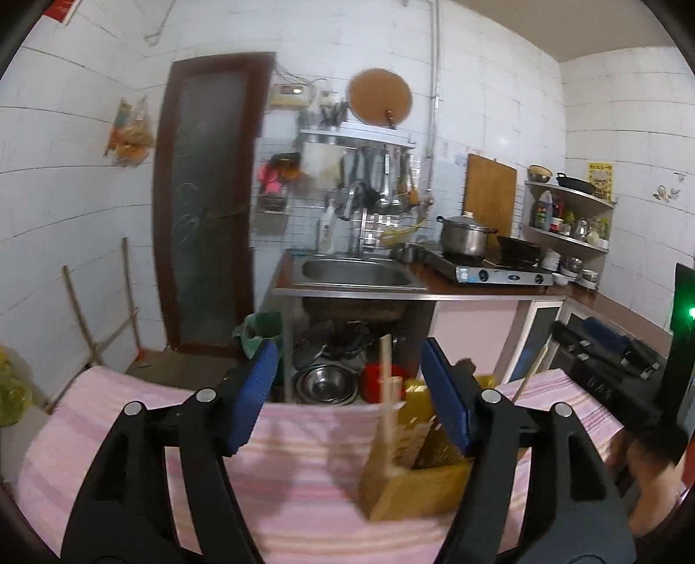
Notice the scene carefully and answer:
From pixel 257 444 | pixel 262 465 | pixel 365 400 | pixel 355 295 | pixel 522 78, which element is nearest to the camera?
pixel 262 465

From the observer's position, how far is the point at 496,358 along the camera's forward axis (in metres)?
1.286

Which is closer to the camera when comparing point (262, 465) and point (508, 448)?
point (508, 448)

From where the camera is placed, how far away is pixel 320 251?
55.28 inches

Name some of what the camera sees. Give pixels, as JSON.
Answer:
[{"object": "holder", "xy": [417, 469]}]

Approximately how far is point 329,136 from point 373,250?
2.111ft

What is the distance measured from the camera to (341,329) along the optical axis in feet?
4.436

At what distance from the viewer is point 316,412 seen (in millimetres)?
379

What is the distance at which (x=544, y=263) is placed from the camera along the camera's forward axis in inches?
62.46

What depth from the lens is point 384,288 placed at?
3.210 ft

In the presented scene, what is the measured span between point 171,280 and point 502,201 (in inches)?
85.16

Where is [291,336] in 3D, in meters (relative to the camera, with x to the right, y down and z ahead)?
(-0.217, 0.236, 1.013)

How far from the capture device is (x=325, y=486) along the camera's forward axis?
9.92 inches

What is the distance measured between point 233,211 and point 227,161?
279mm

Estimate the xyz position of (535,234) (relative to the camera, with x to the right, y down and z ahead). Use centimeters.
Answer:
(139.1, -30.6, 161.4)

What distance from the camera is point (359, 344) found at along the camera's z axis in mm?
1331

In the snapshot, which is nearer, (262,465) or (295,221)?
(262,465)

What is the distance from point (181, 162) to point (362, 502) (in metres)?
1.621
